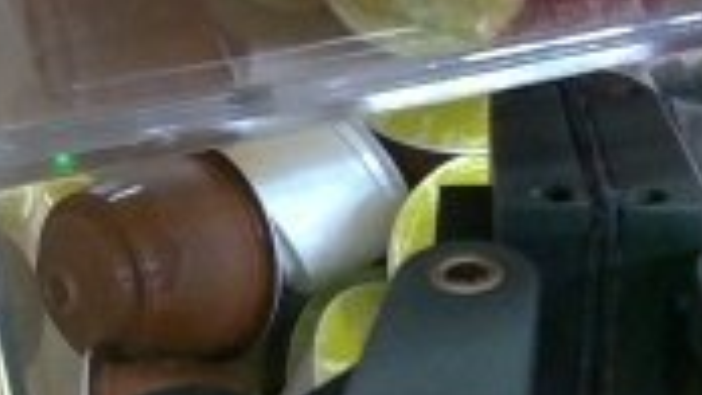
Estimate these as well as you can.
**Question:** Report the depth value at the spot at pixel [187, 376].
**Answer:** The camera is 185 mm from the spot at pixel [187, 376].

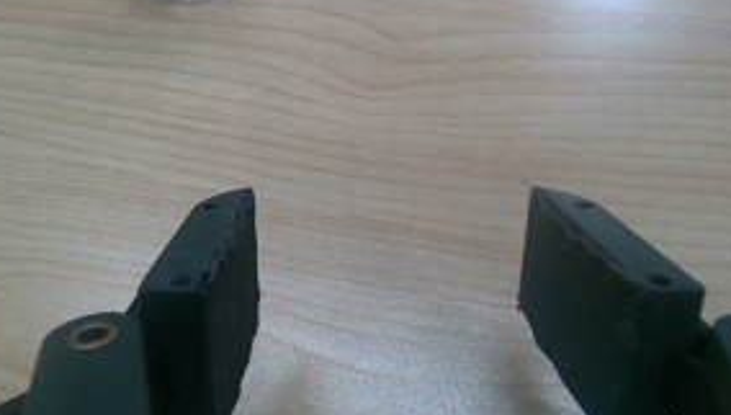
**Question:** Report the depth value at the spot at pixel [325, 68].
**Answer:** The camera is 182 mm from the spot at pixel [325, 68].

